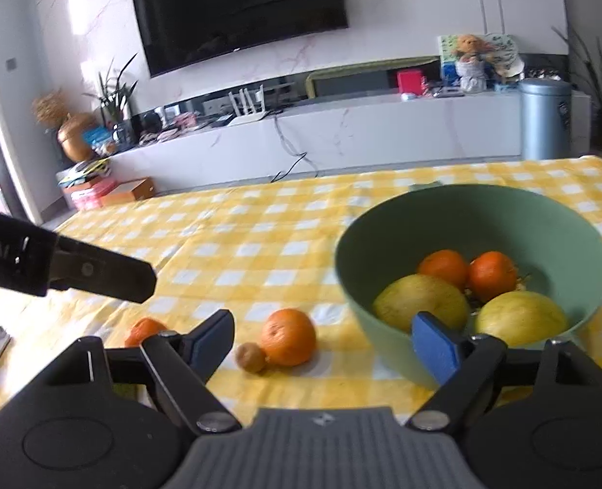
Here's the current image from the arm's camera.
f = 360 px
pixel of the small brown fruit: [251, 357]
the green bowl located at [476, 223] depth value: 0.31 meters.
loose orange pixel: [289, 337]
